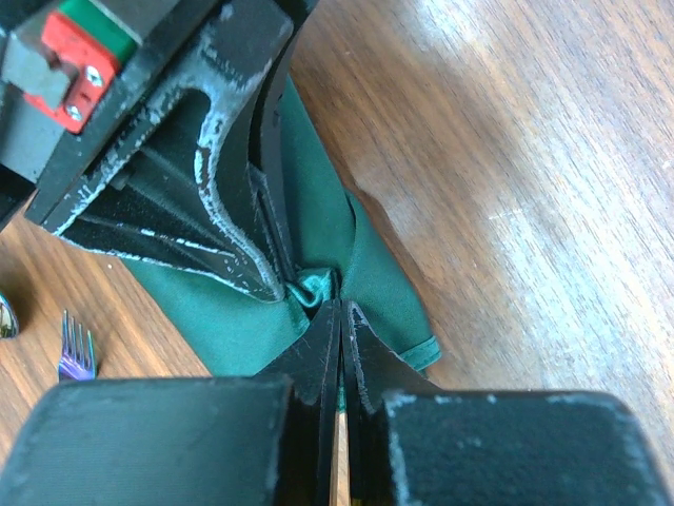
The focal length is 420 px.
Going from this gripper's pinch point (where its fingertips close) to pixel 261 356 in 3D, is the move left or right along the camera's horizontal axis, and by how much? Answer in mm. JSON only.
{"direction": "left", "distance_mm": 33}

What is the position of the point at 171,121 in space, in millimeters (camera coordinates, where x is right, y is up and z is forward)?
(-34, 27, 81)

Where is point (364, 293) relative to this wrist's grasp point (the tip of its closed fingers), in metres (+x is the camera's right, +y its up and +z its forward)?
(0.009, 0.005, 0.005)

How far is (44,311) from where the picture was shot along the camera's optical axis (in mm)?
223

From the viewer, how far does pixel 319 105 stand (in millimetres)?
166

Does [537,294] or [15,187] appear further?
[537,294]

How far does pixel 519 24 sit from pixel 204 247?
132 mm

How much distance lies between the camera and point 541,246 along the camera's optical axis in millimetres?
154

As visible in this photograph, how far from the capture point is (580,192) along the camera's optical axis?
0.147 metres

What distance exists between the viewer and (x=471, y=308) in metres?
0.164

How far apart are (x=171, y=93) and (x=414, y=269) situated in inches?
4.82

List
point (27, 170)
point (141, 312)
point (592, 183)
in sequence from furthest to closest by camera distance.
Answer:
1. point (141, 312)
2. point (592, 183)
3. point (27, 170)

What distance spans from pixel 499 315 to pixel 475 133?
0.231 feet

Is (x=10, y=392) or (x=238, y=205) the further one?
(x=10, y=392)

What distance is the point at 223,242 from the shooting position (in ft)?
0.434

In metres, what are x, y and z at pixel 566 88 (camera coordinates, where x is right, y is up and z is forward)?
(0.077, 0.060, 0.143)

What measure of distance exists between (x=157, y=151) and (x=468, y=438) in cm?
8.2

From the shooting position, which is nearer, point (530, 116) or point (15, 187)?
point (15, 187)

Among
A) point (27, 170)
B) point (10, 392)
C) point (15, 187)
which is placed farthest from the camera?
point (10, 392)

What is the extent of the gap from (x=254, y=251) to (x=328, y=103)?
7.3 centimetres

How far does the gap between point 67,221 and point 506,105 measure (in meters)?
0.145

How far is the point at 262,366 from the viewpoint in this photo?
171mm

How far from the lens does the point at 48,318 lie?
0.733 feet

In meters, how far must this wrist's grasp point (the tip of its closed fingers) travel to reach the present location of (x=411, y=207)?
0.049

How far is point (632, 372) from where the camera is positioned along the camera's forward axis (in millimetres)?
153

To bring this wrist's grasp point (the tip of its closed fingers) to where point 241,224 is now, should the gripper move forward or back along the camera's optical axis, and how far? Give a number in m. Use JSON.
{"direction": "back", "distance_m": 0.038}

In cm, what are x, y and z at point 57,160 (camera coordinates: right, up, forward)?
(-5.0, 1.7, 7.1)
